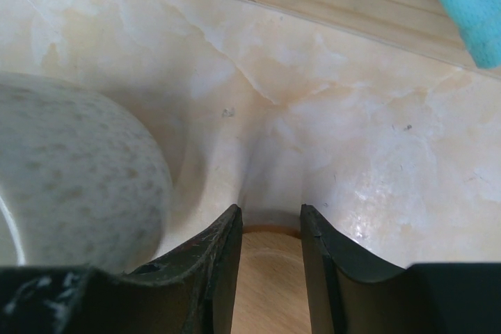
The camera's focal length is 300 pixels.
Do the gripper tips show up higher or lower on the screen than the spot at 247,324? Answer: Higher
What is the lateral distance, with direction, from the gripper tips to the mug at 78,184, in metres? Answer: Left 0.052 metres
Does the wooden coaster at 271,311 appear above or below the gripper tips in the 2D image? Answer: Below
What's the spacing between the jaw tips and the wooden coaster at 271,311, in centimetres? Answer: 5.6 centimetres
